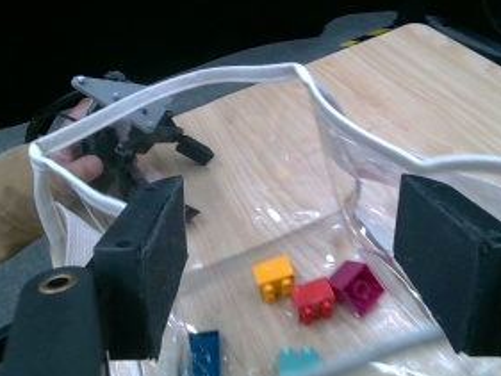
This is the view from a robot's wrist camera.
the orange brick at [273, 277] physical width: 3.0 centimeters
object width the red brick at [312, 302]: 3.1 centimeters
